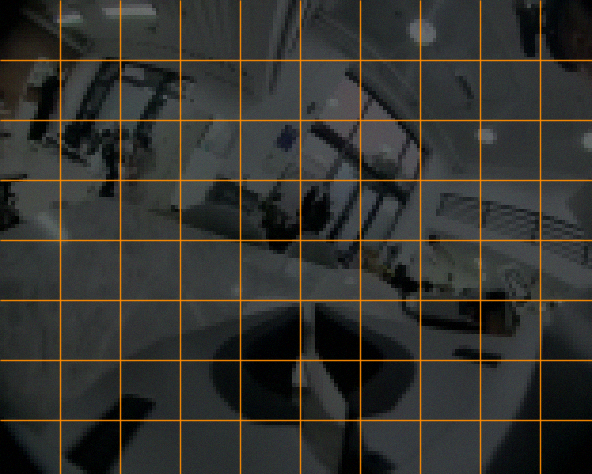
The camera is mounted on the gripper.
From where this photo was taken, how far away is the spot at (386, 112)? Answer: Roughly 322 cm
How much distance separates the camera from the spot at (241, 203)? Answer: Roughly 276 cm
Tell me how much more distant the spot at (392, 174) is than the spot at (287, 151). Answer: Roughly 101 cm
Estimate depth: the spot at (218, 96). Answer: Roughly 214 cm
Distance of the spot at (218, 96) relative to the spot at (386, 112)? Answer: Roughly 414 cm
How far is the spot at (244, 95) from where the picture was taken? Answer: Roughly 224 cm
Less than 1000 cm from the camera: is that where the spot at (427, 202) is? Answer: Yes
